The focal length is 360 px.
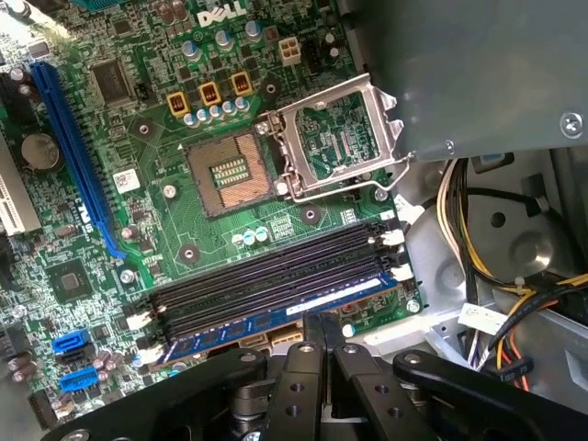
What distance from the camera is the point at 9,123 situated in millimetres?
196

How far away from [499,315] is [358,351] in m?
0.118

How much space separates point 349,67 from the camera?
0.669 ft

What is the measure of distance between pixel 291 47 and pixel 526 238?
0.188 metres

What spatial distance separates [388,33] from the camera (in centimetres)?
17.1

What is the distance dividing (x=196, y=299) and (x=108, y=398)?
0.085m

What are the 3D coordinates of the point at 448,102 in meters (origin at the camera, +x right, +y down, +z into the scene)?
(0.059, -0.047, 0.137)

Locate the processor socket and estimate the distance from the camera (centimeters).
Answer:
[231,175], 20.8 centimeters

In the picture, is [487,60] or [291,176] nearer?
[487,60]

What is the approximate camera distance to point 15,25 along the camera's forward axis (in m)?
0.193

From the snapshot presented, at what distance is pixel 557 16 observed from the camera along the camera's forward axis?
8.0cm

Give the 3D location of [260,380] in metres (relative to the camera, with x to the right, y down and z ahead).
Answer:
(-0.010, 0.046, 0.108)

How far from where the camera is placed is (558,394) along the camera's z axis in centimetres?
19.4

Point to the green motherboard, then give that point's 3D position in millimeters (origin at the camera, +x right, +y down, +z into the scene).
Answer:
(166,249), at (-75, 14, 212)

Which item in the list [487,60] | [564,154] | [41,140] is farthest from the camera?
[564,154]

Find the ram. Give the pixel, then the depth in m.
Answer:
(258, 322), 0.199 m

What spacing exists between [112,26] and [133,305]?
0.153 metres

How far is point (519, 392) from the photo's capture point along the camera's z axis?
0.089 metres

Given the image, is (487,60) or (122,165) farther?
(122,165)

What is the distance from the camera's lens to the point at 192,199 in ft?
0.687
